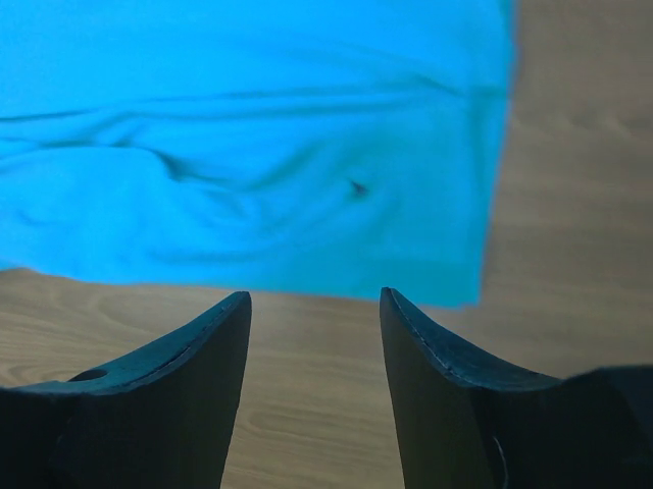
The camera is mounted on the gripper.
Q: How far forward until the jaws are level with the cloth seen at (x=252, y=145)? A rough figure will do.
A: 12 cm
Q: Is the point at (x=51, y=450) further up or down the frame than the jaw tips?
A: Down
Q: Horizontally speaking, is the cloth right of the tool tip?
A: No
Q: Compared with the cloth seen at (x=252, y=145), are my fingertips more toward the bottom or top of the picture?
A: Bottom
